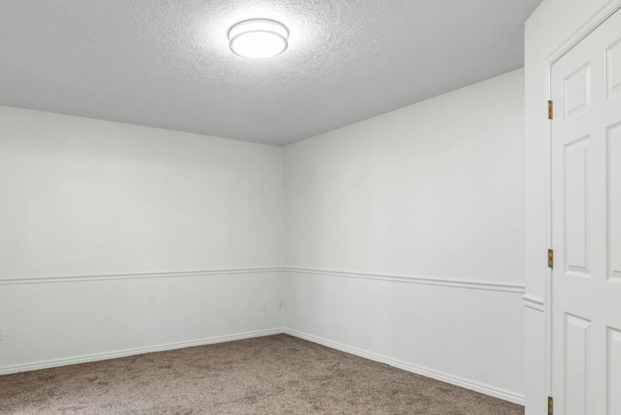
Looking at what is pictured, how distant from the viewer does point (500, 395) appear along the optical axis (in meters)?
3.53

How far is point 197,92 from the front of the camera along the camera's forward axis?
12.4 feet

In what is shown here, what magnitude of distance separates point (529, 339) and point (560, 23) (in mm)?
1671

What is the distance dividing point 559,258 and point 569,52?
0.99 meters

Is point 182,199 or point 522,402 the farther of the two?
point 182,199

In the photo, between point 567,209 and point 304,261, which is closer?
point 567,209

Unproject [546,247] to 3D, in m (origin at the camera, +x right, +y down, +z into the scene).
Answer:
(1.23, 0.22, 2.47)

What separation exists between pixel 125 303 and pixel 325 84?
3015 mm

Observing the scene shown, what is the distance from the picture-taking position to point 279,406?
3.17 metres

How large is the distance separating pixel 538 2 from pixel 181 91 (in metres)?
2.59

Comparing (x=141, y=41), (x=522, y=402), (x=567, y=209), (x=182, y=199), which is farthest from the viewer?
(x=182, y=199)

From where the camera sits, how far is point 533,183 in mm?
2625

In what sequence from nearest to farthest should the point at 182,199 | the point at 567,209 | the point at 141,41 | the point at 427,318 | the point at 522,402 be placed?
1. the point at 567,209
2. the point at 141,41
3. the point at 522,402
4. the point at 427,318
5. the point at 182,199

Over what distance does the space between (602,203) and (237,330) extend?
13.9 feet

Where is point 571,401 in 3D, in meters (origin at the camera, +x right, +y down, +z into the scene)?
(1.23, 0.93, 2.19)

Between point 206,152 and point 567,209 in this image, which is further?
point 206,152

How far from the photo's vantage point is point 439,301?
4.01m

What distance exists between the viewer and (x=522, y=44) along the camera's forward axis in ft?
10.3

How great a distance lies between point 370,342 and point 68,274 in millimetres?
3171

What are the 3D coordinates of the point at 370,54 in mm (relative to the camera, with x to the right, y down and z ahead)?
(389, -1034, 3147)

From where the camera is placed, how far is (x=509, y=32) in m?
2.95

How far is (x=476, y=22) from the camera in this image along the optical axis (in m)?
2.79

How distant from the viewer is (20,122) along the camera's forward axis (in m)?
3.96
